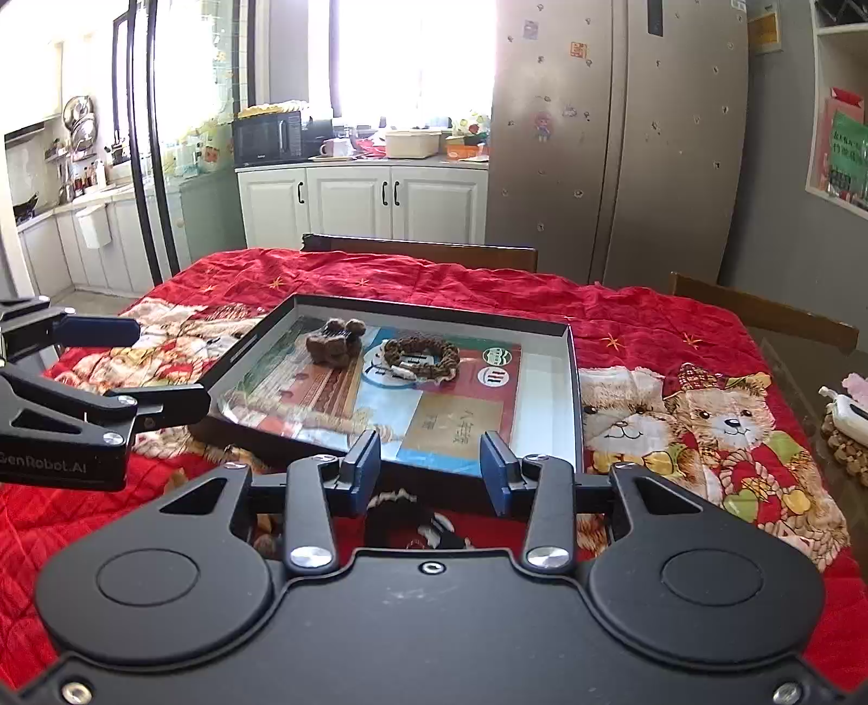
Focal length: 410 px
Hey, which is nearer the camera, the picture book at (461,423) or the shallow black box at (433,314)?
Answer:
The picture book, by the look of it.
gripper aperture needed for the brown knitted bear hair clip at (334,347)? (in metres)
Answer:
Close to 0.055m.
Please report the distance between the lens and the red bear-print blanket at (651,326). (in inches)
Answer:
It's about 18.9in away.
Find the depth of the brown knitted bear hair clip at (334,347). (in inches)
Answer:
Close to 15.0in.
